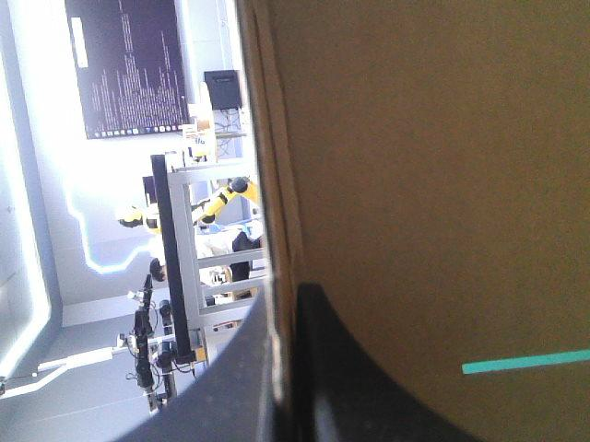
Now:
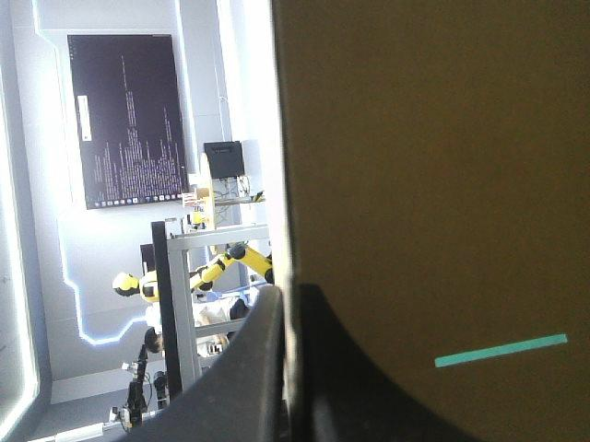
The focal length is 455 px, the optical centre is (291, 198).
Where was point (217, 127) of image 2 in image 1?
[217, 54]
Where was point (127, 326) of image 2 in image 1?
[132, 255]
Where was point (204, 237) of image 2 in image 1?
[205, 171]
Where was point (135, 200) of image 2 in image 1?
[134, 130]
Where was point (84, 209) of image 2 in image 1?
[84, 139]
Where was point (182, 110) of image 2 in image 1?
[181, 35]
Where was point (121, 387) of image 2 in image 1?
[128, 312]
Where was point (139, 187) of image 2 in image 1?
[139, 117]
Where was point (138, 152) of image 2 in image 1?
[136, 80]
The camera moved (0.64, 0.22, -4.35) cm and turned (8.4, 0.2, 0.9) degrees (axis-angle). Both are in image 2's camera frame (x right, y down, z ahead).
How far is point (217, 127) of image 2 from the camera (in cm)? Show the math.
In image 1: (217, 54)
Lens distortion: small
Without the rotation = (217, 54) rotated by (-8.4, -0.2, -0.9) degrees = (216, 126)
Disparity in x = 216 - 217 = -1 px, too small to triangulate
Depth ≈ 481.3 cm
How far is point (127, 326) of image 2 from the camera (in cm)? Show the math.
In image 1: (132, 255)
Lens distortion: small
Without the rotation = (132, 255) rotated by (-8.4, -0.2, -0.9) degrees = (127, 327)
Disparity in y = 327 - 326 = 1 px, too small to triangulate
Depth ≈ 471.6 cm
